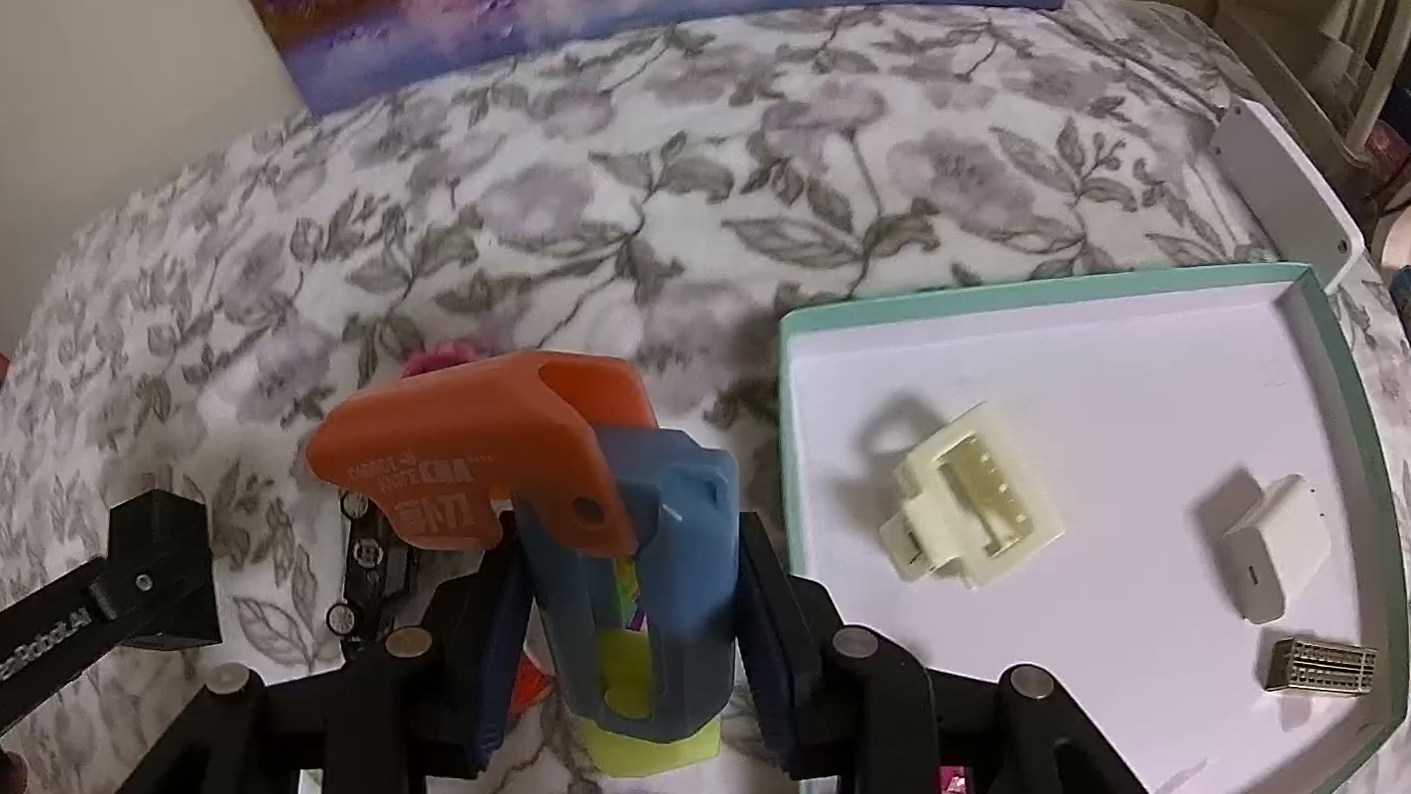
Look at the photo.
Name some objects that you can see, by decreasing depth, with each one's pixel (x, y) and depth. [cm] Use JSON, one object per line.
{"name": "cream plastic part", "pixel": [970, 504], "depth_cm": 16.3}
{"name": "orange plastic tool", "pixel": [434, 451], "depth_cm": 10.0}

